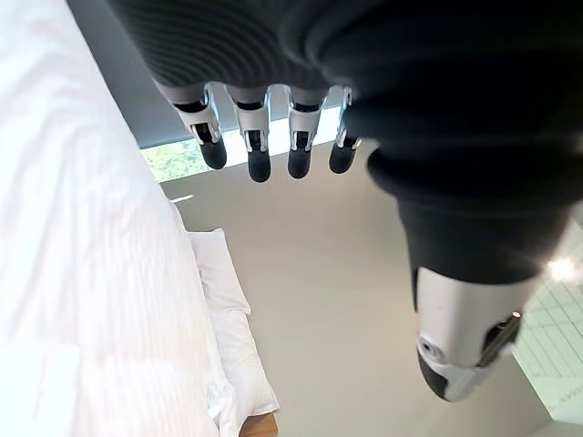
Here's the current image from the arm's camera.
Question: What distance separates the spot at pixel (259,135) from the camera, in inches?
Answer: 6.4 in.

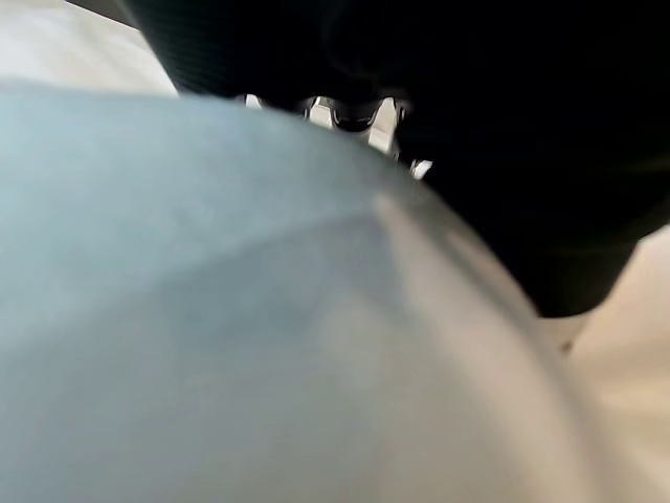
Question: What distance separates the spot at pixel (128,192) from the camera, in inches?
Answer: 3.7 in.

